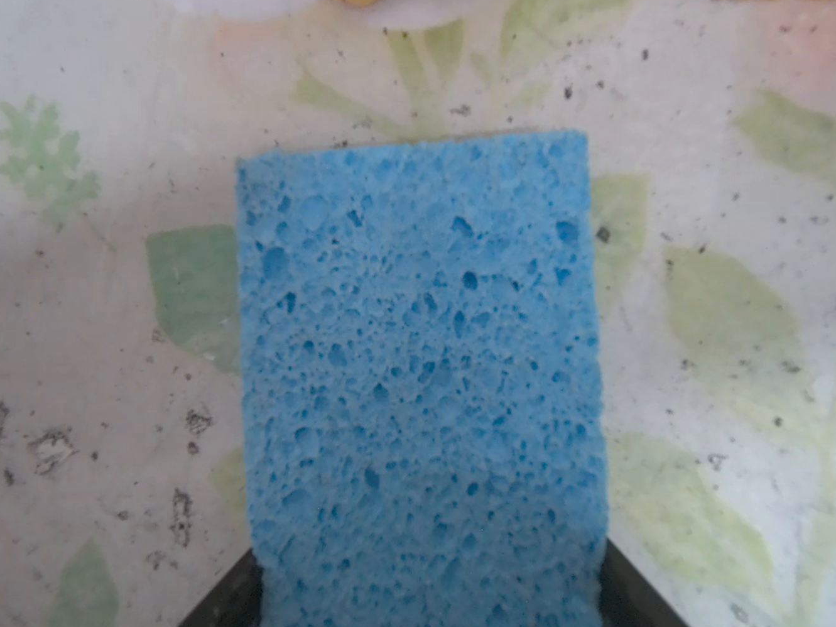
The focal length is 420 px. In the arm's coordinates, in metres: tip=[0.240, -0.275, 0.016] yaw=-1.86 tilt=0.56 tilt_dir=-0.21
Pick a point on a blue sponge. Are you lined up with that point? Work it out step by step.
Blue sponge: pixel (425, 448)
Going straight down, the gripper lands at: (430, 569)
Offset right in the picture ≈ -0.001 m
Offset up in the picture ≈ 0.027 m
Picture right, in the arm's axes = (cos(yaw), sin(yaw)) = (cos(-1.86), sin(-1.86)) = (-0.285, -0.958)
Picture up, in the arm's axes = (-sin(yaw), cos(yaw)) = (0.958, -0.285)
Move = offset right × picture right + offset up × picture up = -0.001 × (-0.285, -0.958) + 0.027 × (0.958, -0.285) = (0.026, -0.007) m
New position = tip + move = (0.240, -0.275) + (0.026, -0.007) = (0.266, -0.282) m
Length of the move = √(0.026² + (-0.007)²) = 0.027 m
Lined up (within 0.02 m)? 0.027 ≥ 0.02, so no
